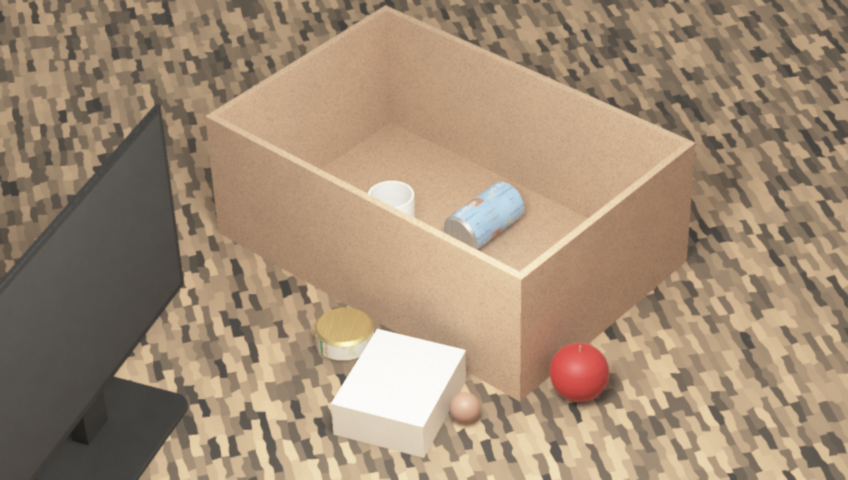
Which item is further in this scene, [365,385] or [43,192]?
[43,192]

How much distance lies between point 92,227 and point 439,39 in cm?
77.3

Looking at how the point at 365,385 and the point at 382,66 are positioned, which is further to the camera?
the point at 382,66

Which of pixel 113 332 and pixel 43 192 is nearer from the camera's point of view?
pixel 113 332

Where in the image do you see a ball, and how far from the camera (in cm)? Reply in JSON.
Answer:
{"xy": [465, 407], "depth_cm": 264.9}

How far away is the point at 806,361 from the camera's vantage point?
9.051 feet

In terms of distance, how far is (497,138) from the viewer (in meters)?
3.078

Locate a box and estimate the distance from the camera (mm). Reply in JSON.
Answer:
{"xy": [399, 393], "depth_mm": 2641}

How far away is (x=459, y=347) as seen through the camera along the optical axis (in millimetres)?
2742

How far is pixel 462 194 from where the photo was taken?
3082 mm

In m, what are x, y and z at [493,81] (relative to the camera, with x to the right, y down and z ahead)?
(0.108, -0.245, 3.018)

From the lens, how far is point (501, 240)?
298.7 cm

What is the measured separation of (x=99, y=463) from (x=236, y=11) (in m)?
1.166

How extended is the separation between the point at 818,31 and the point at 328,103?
3.042 feet

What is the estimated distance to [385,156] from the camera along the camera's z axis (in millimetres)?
3167

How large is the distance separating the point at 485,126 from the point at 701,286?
444 millimetres

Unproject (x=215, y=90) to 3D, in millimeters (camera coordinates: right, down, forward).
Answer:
(-357, -256, 3336)

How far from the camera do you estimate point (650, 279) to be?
9.418 ft

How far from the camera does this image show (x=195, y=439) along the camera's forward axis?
2665 millimetres
